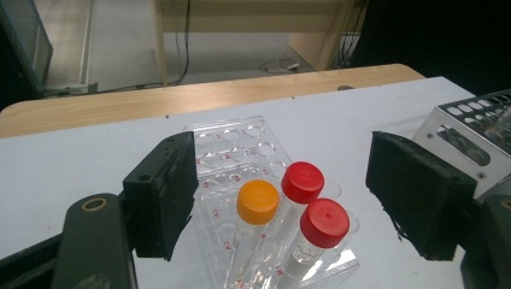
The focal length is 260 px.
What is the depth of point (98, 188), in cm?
25.6
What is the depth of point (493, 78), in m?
0.935
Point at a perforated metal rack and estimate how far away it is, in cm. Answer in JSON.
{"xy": [463, 133], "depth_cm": 30.2}
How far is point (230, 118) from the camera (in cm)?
36.6
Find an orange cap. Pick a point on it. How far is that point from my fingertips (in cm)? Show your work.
Where the fingertips would meet: pixel (278, 148), depth: about 11.2 cm
Orange cap: pixel (258, 195), depth: about 13.0 cm
Forward = object depth - fingertip depth = 13.0 - 11.2 = 1.8 cm
Right of the fingertips: about -0.8 cm
Down from the fingertips: about 2.3 cm
Straight-line distance = sqrt(forward^2 + right^2 + down^2) = sqrt(1.8^2 + (-0.8)^2 + 2.3^2) = 3.0 cm
